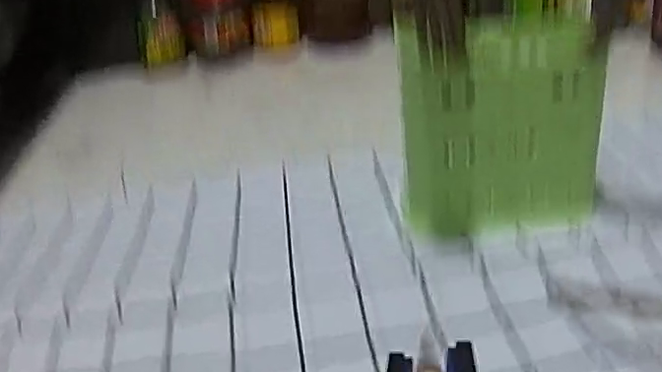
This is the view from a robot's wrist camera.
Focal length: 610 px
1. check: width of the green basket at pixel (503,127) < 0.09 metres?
no
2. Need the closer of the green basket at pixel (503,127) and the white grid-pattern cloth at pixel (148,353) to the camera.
Of the green basket at pixel (503,127) and the white grid-pattern cloth at pixel (148,353), the one in front from the camera's view is the white grid-pattern cloth.
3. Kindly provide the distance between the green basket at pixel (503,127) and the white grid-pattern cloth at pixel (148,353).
The green basket at pixel (503,127) and the white grid-pattern cloth at pixel (148,353) sit about 26.3 centimetres from each other.
